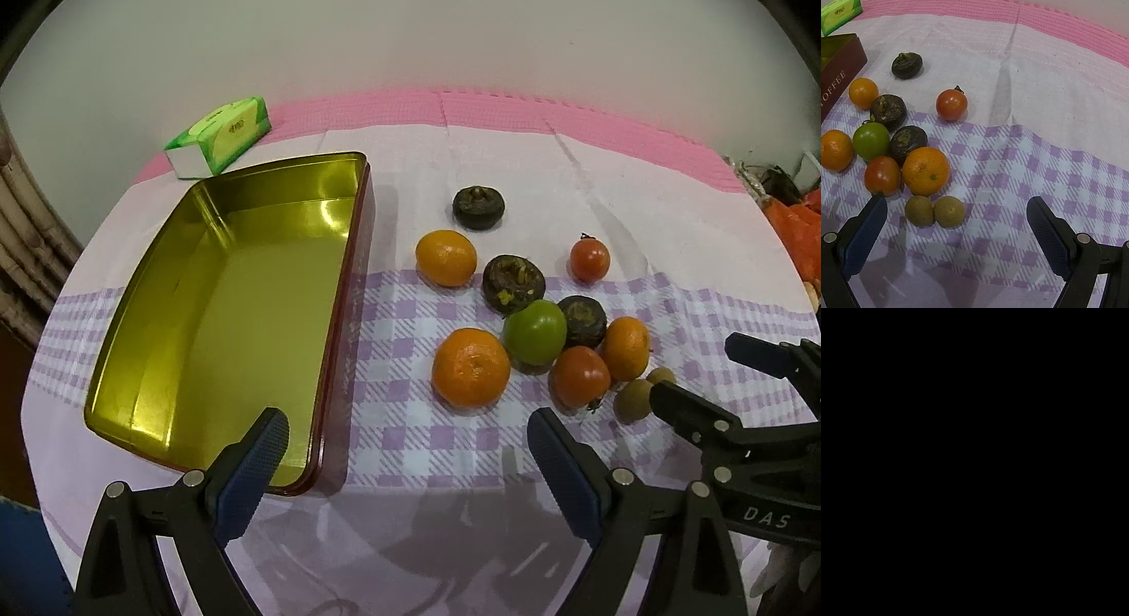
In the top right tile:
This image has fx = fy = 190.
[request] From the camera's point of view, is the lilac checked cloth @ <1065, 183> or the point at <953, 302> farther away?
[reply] lilac checked cloth @ <1065, 183>
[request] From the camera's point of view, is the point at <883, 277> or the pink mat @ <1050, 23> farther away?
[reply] pink mat @ <1050, 23>
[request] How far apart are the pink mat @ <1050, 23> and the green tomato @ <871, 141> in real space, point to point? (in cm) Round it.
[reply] 41
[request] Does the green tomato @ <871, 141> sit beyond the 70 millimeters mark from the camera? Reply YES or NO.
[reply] YES
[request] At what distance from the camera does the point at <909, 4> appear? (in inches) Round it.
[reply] 14
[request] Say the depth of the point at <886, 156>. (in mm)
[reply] 154
